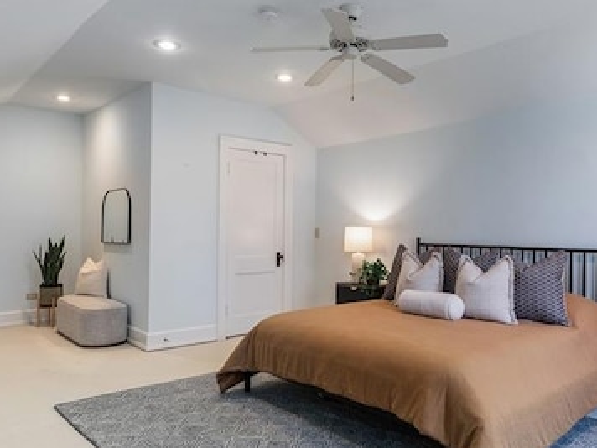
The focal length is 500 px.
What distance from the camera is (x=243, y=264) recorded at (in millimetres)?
5817

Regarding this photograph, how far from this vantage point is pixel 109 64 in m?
4.55

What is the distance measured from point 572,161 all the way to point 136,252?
4.29 m

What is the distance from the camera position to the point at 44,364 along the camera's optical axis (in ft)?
15.2

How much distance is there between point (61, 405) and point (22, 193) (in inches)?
149

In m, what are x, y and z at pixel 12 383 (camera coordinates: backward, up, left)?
(-4.09, -1.26, 2.22)

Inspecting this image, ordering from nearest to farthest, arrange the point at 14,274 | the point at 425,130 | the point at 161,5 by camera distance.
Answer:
the point at 161,5 < the point at 425,130 < the point at 14,274

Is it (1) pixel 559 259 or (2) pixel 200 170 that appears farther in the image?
(2) pixel 200 170

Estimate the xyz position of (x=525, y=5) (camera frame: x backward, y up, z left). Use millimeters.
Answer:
(-3016, 1364, -1432)

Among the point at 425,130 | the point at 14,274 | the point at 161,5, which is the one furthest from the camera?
the point at 14,274

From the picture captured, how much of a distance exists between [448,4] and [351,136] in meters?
2.87

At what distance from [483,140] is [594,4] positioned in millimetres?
1748

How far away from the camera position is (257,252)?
594cm

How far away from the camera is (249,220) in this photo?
19.2 ft

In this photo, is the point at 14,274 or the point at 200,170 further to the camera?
the point at 14,274

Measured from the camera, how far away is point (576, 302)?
339cm

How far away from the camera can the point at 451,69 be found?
4.15 meters

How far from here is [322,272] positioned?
6409mm

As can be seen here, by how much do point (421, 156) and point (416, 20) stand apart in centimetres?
206

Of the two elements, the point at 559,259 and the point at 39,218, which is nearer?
the point at 559,259

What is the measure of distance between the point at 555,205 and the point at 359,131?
2391 mm

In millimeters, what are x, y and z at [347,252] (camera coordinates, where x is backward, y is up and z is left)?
(-5845, -341, -611)

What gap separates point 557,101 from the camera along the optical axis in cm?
404
